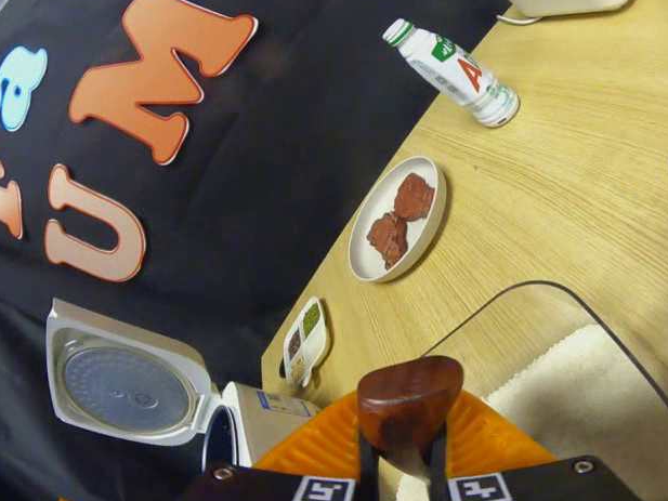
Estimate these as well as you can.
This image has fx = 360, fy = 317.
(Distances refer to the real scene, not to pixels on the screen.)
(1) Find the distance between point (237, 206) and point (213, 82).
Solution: Looks like 0.320 m.
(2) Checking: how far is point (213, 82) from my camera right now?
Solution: That's 0.595 m.
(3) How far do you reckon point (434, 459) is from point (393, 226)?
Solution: Estimated: 0.429 m.
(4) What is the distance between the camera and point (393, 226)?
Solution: It's roughly 0.493 m from the lens.
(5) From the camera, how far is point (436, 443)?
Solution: 0.092 m or so.
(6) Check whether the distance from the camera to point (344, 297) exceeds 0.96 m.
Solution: no
